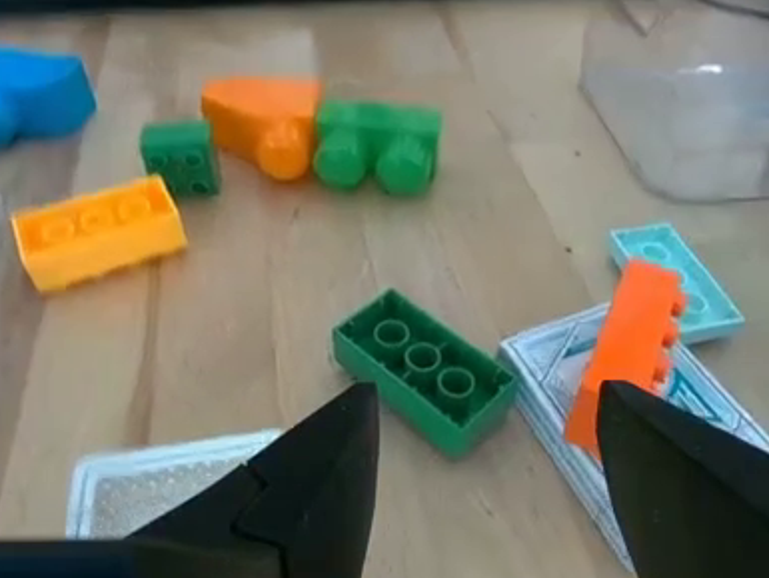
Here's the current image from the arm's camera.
How far is the small orange brick seen at [638, 351] from me, looking through this camera? In centimeters, please. Answer in JSON.
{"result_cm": 20.3}
What forward advance puts the fingertips level with the green brick seen at [422, 371]? In centimeters, please. Answer in JSON.
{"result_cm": 11.0}
From the jaws, how far left or right is the small orange brick seen at [638, 351]? In centimeters, please. Answer in JSON. Positive means right.
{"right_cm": 5.6}
Please report the left/right offset of the green brick seen at [422, 371] from the gripper. In centimeters, please. Answer in JSON. Positive means right.
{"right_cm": -1.2}
